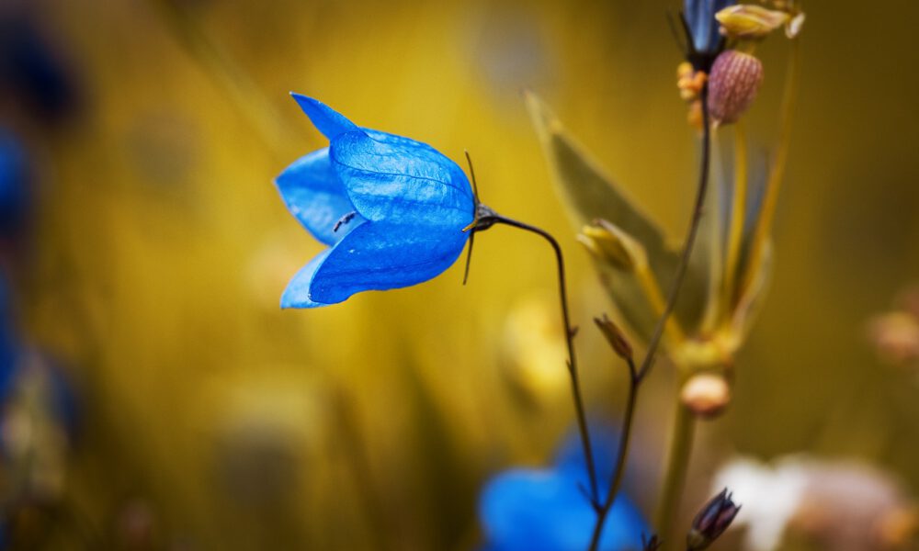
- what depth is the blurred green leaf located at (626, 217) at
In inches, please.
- 5.4 inches
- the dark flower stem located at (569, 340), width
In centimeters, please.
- 0.1 centimeters
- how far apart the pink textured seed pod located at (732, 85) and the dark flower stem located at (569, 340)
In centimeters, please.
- 2.8 centimeters
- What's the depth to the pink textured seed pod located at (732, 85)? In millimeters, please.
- 118 millimeters
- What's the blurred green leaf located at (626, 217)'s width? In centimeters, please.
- 0.7 centimeters
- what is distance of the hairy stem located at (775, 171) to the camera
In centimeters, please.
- 13.3 centimeters
